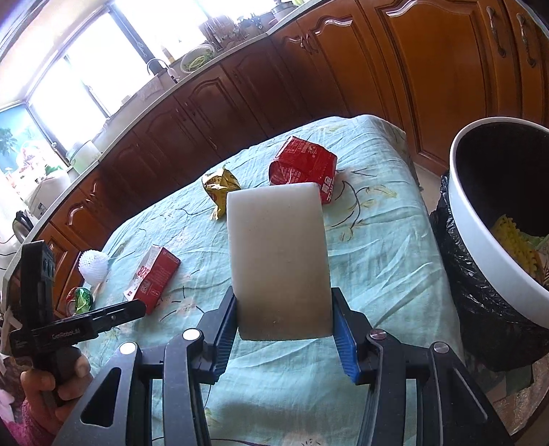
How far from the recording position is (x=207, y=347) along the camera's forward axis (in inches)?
2.80

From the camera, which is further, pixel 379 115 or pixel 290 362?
pixel 379 115

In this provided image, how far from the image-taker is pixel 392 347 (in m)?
0.064

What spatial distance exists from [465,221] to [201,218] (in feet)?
1.029

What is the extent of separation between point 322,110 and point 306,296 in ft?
4.588

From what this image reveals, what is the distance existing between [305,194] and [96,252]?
0.533 metres

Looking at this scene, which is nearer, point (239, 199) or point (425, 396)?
point (425, 396)

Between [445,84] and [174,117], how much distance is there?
4.679ft

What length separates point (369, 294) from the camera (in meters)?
0.128

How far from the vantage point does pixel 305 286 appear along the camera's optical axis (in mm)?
102

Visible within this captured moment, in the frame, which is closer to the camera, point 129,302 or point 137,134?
point 129,302

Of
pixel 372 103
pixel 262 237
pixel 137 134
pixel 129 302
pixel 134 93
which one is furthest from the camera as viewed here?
pixel 134 93

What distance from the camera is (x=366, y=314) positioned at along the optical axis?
120 mm

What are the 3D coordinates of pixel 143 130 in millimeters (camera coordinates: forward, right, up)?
(1207, -864, 622)

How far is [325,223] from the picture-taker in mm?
187

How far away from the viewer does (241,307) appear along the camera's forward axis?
104 millimetres

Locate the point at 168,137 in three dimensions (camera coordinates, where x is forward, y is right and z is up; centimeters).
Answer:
(129.3, -70.3, 57.4)

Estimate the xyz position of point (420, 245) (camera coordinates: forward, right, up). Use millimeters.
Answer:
(129, 99, -14)

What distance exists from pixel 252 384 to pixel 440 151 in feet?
2.605

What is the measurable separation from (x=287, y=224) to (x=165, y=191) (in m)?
1.608

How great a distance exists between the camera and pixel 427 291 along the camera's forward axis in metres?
0.108

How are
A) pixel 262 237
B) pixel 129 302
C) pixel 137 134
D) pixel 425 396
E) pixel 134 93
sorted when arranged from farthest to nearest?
pixel 134 93, pixel 137 134, pixel 129 302, pixel 262 237, pixel 425 396

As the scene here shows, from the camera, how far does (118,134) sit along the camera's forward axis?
1.530 meters
